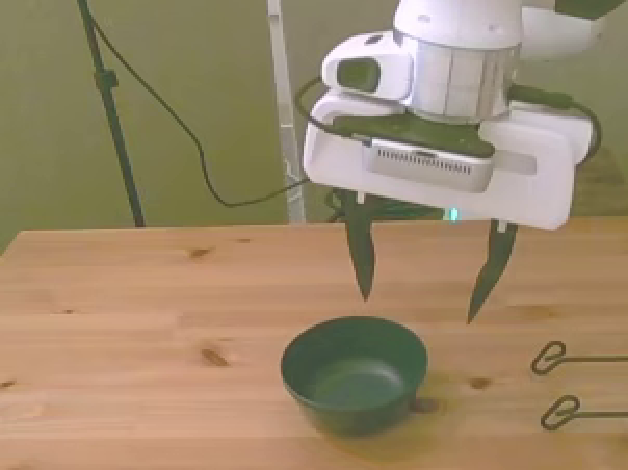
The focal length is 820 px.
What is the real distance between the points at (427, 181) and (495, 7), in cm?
13.4
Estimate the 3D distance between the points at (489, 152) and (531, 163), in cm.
3.0
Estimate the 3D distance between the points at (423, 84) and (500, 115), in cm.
6.0
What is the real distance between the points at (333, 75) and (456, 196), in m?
0.122
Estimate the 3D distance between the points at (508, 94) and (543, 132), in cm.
3.5
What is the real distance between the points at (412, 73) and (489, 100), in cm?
5.4
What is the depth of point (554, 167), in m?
0.564
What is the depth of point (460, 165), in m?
0.581
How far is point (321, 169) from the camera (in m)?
0.610
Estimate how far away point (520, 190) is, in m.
0.579
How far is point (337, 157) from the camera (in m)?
0.602
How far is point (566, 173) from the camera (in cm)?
56.5
